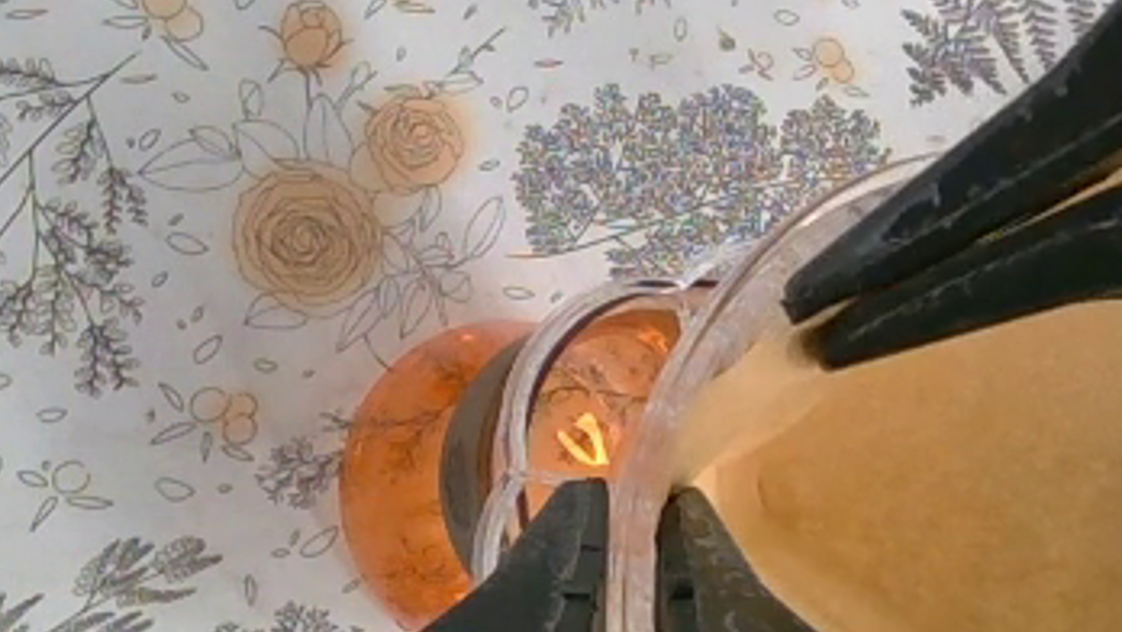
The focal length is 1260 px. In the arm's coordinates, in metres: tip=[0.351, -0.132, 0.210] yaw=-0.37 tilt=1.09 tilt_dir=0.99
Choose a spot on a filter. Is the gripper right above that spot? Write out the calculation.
Filter: at (1094, 536)
Where the gripper would land: (630, 516)
Offset right in the image ≈ 0.056 m
Offset up in the image ≈ -0.002 m
Image right, in the arm's axes = (cos(yaw), sin(yaw)) = (cos(-0.37), sin(-0.37)) = (0.932, -0.362)
Image up, in the arm's axes = (-sin(yaw), cos(yaw)) = (0.362, 0.932)
Move = offset right · image right + offset up · image up = 0.056 · (0.932, -0.362) + (-0.002) · (0.362, 0.932) = (0.051, -0.022) m
Goal = tip + move = (0.351, -0.132) + (0.051, -0.022) = (0.402, -0.154) m
Length of the move = √(0.051² + (-0.022)²) = 0.056 m
Lined up (within 0.02 m)? 0.056 ≥ 0.02, so no
